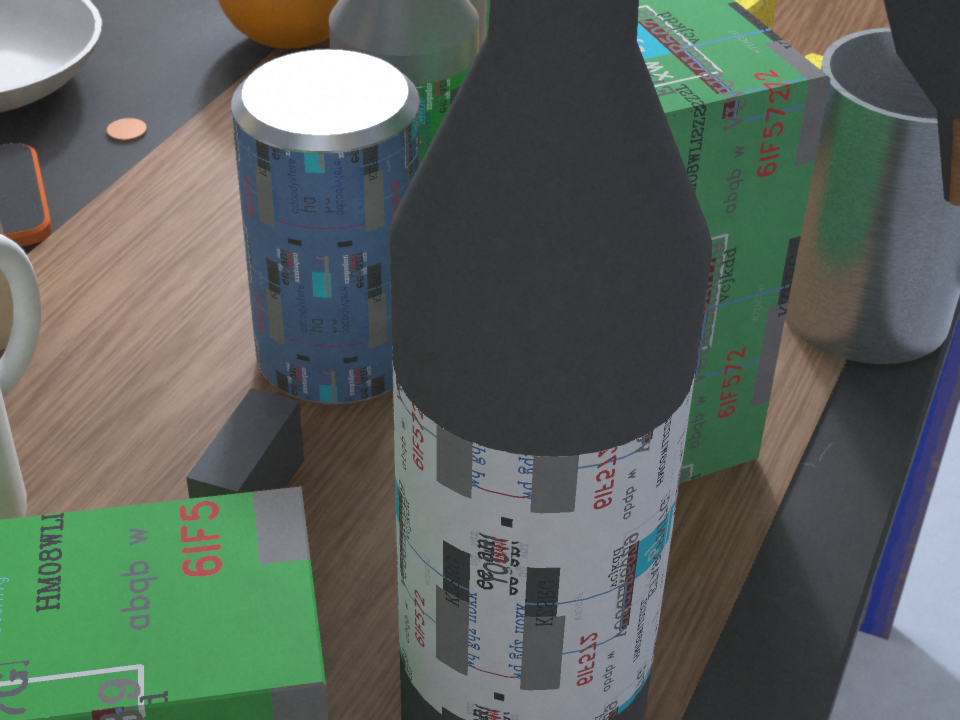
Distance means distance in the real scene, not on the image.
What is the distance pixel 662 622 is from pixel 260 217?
19.8cm

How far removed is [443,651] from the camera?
0.41 metres

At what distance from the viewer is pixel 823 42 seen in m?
0.82

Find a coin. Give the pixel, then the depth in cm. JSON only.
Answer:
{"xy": [126, 130], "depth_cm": 73.8}

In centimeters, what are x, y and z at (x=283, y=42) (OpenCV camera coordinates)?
(-10.1, -16.3, 78.0)

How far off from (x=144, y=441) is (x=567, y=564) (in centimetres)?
24.5

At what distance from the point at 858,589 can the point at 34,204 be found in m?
0.39

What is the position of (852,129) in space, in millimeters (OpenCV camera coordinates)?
(137, -85, 558)

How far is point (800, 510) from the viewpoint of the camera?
55.2 centimetres

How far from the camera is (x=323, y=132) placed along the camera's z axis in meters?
0.51

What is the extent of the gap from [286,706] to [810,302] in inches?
11.78

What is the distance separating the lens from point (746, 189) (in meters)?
0.48

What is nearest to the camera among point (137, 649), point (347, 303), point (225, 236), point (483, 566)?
point (483, 566)

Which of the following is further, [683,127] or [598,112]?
[683,127]

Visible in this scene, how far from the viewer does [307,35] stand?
0.78 metres

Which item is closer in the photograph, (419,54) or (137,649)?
(137,649)

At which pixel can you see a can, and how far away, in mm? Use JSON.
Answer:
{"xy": [323, 217], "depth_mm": 527}

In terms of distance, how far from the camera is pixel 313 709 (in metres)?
0.41

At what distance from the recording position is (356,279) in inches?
21.52
